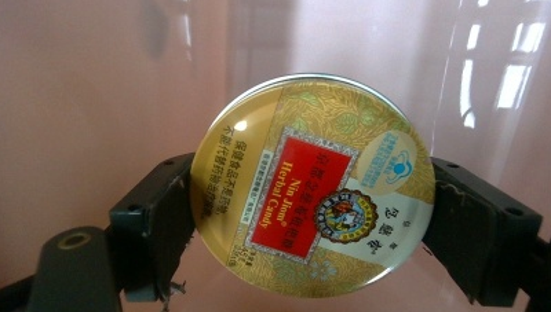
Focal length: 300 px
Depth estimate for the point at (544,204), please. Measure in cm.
15.3
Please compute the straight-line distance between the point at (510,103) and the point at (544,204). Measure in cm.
5.7
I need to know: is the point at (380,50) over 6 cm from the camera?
Yes
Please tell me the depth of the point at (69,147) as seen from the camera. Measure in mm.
186
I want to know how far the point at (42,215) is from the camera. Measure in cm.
20.4
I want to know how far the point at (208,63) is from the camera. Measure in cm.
15.8
